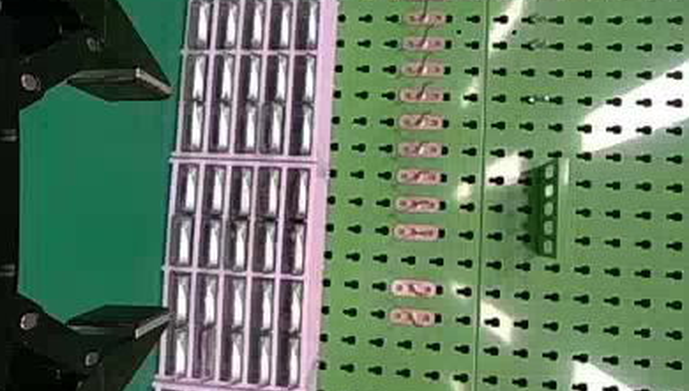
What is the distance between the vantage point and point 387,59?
0.717m

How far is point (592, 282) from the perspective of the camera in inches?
25.71

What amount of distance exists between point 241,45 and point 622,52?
2.167 feet

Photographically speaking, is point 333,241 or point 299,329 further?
point 333,241

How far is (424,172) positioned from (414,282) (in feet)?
0.646

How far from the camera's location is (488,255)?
67.1 centimetres

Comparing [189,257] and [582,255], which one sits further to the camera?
[582,255]

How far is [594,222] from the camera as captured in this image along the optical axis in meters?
0.662

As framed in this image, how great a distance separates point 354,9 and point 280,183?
0.397m

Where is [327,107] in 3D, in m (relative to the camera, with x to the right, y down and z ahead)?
(-0.030, -0.153, 0.664)

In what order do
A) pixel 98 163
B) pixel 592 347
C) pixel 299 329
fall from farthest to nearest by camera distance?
pixel 592 347 → pixel 299 329 → pixel 98 163

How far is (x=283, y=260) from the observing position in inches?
21.44

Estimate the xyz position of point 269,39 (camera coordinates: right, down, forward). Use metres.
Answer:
(-0.114, -0.235, 0.579)

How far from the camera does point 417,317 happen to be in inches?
26.28

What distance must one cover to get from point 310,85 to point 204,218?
249 millimetres

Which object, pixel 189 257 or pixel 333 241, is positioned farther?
pixel 333 241

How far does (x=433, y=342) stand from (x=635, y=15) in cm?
68.3

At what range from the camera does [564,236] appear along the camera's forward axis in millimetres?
600

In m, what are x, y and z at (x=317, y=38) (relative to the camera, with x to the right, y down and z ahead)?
(-0.041, -0.233, 0.567)

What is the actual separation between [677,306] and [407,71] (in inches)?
24.37

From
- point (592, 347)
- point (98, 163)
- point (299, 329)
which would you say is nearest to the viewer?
point (98, 163)

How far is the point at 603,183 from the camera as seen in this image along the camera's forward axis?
0.666 meters

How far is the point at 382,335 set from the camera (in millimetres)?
671
